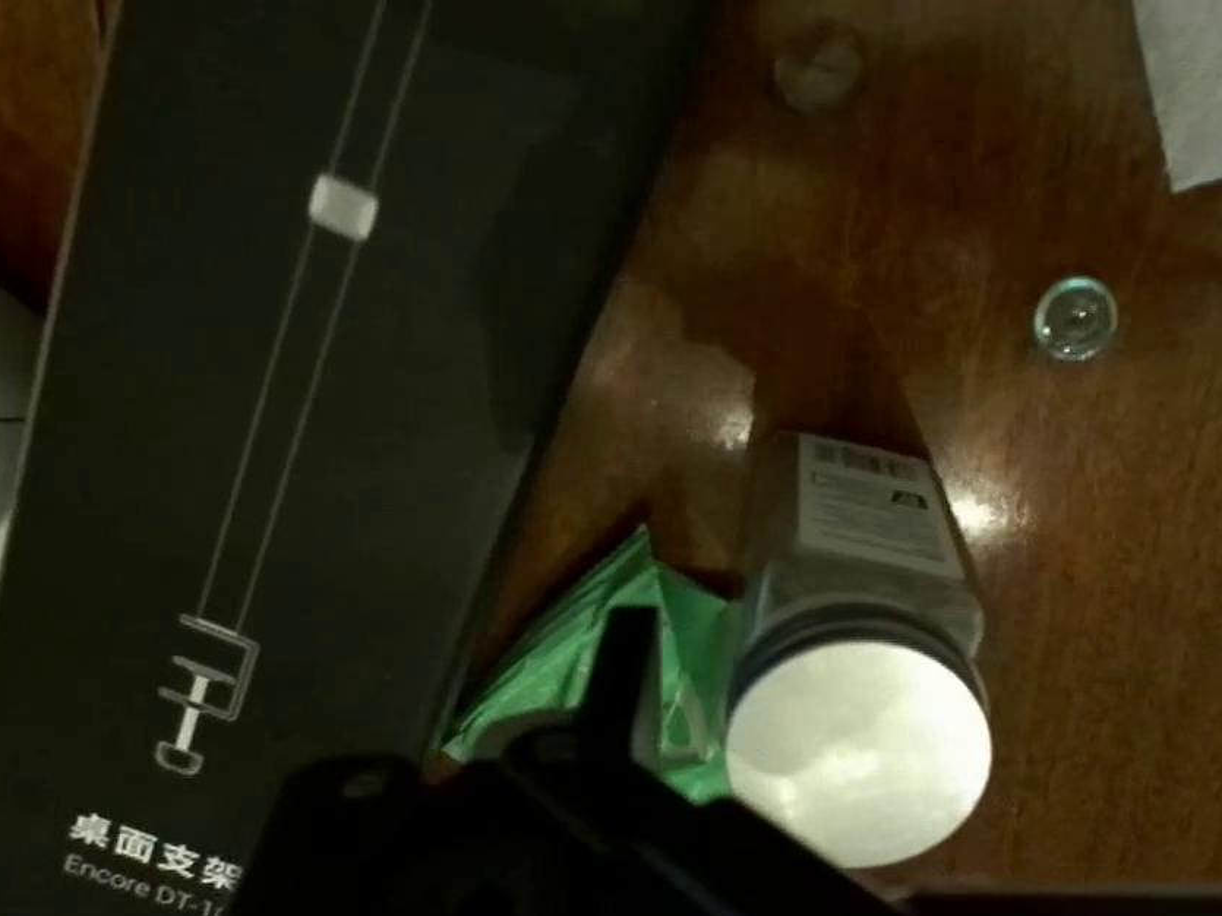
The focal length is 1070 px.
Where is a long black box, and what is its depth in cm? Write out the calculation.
Pixel: (411, 512)
Edge pixels: (41, 371), (508, 520)
Size in the image = sqrt((508 - 41)^2 + (520 - 371)^2) = 490 px
True size: about 8.5 cm
Depth = focal length * true size / size in the image = 1070 * 8.5 / 490 = 18.6 cm
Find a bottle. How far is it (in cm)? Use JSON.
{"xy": [862, 657], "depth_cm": 16.0}
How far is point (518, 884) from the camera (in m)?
0.115
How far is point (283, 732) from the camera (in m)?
0.215
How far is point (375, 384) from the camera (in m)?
0.189
